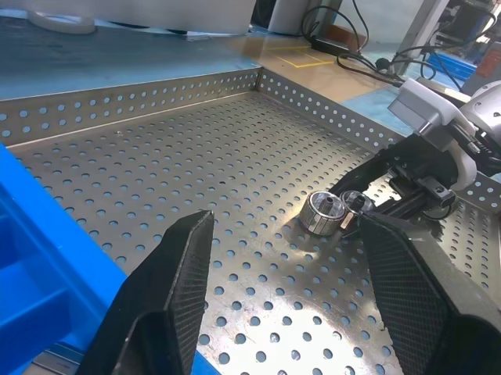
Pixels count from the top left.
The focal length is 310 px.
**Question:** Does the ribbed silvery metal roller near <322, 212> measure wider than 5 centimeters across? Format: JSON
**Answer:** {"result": false}

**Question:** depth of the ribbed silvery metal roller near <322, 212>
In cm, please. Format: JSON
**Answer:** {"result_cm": 26.9}

